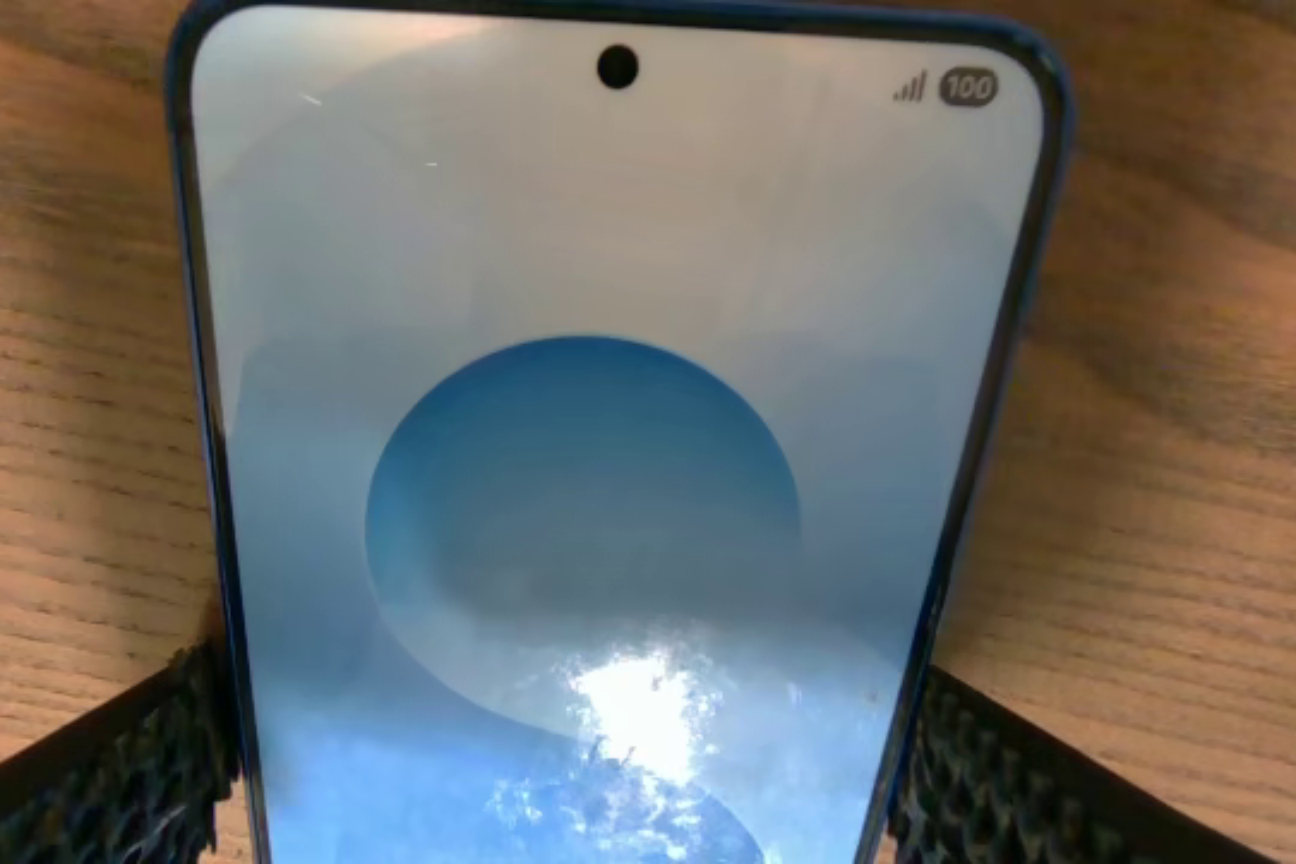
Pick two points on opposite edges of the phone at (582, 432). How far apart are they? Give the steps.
True size ≈ 7.4 cm
Opposite edges: (205, 432), (987, 432)
Size in the image = 987 − 205 = 782 px
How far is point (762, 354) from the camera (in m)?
0.07
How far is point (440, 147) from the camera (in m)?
0.06
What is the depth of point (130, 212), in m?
0.07
